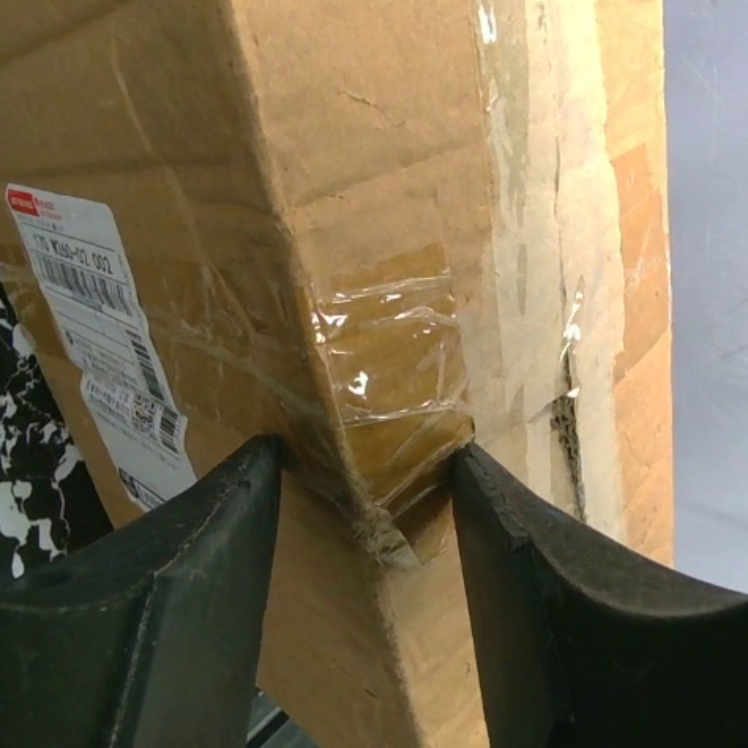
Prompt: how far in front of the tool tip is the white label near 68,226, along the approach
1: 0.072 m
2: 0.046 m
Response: 2

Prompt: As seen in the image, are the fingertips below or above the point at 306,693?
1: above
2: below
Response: 1

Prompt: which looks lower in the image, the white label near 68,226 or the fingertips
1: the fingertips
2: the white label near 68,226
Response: 1

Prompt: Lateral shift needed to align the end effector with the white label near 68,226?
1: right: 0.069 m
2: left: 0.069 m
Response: 2

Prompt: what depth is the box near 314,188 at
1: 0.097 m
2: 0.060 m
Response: 1

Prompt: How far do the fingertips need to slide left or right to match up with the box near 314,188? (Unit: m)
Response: Left: 0.006 m

